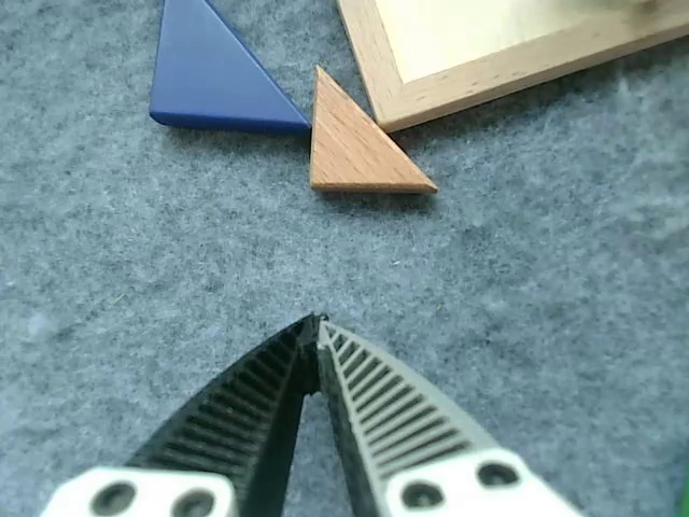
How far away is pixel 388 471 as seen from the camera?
0.077 meters

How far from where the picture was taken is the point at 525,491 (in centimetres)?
6.9

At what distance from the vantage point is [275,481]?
93 mm

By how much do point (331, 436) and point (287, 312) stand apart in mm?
36

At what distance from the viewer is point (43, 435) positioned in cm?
14.5

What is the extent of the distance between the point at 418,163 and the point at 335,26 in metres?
0.048

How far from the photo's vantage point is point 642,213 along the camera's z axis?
5.00 inches

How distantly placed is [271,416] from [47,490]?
3.78 inches

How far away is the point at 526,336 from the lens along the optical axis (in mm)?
128

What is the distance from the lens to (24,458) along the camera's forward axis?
5.70 inches

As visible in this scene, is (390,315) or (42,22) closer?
(390,315)

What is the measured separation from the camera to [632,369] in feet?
0.410

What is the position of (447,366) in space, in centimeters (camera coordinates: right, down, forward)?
(2.8, 2.9, 13.0)

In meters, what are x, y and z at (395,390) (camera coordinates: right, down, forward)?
(0.010, 0.026, 0.097)

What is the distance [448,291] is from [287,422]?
0.055 metres

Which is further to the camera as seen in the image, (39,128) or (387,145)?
(39,128)
